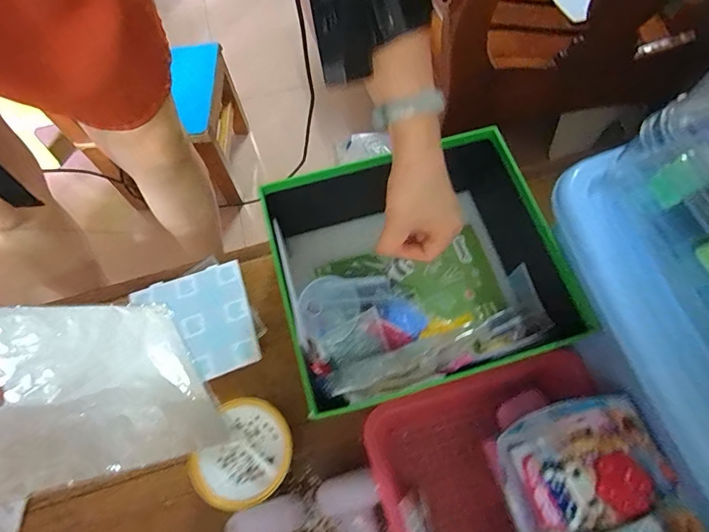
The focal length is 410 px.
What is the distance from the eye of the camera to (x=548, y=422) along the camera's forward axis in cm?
37.3

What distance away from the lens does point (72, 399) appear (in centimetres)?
26.5

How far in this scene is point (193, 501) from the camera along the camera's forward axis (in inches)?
17.96

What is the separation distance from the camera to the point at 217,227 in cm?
72.2

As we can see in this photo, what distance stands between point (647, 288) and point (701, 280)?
39mm

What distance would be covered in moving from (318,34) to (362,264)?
316 millimetres

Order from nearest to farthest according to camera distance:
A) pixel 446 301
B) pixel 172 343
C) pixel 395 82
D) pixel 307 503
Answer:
pixel 395 82
pixel 172 343
pixel 307 503
pixel 446 301

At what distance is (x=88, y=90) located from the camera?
1.364 ft

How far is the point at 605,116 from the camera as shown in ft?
2.828

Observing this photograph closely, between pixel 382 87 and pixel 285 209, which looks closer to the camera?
pixel 382 87

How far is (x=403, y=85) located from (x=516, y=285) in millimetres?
316

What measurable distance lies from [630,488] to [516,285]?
0.774ft

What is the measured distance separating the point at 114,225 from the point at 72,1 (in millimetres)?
1132

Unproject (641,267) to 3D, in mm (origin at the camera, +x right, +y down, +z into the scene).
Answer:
(232, 1, 330)

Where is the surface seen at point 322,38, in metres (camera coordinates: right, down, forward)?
(-0.021, -0.149, 0.266)

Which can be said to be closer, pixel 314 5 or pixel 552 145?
pixel 314 5

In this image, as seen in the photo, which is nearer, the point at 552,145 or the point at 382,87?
the point at 382,87

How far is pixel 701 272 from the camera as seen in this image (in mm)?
317

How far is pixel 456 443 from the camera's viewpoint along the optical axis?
1.532ft

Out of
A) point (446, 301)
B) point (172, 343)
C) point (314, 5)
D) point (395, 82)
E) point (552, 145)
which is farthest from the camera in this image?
point (552, 145)

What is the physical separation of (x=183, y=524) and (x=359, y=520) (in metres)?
0.203

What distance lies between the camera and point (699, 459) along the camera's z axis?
0.295 m

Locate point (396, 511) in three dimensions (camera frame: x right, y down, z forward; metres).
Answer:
(0.039, 0.226, 0.375)
